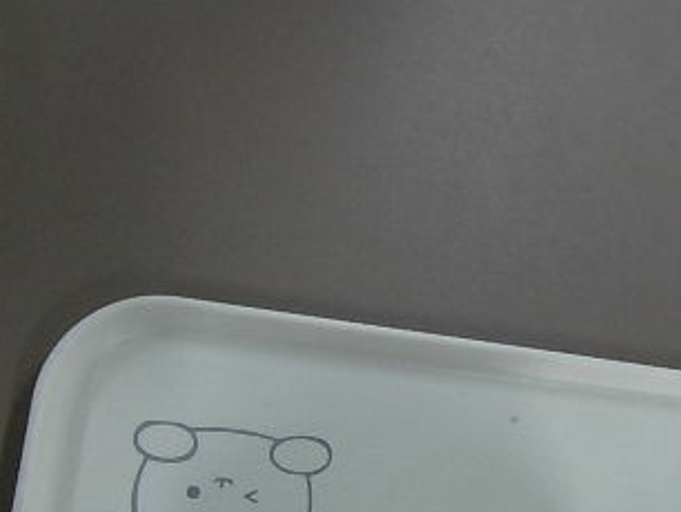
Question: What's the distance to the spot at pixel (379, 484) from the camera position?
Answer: 32.9 cm.

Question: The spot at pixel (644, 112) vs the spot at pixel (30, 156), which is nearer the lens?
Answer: The spot at pixel (30, 156).

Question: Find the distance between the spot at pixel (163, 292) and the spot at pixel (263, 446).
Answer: 5.7 cm.

